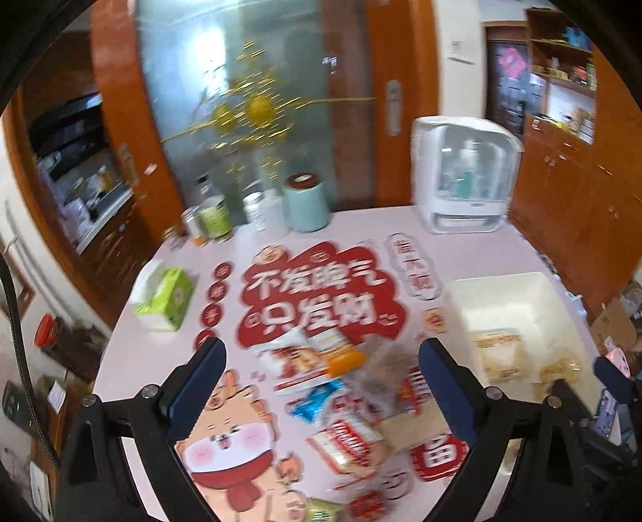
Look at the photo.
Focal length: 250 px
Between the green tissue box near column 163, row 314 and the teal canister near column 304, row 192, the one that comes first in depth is the green tissue box.
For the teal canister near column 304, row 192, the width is 3.8 inches.
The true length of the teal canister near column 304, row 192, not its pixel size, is 6.2 inches.
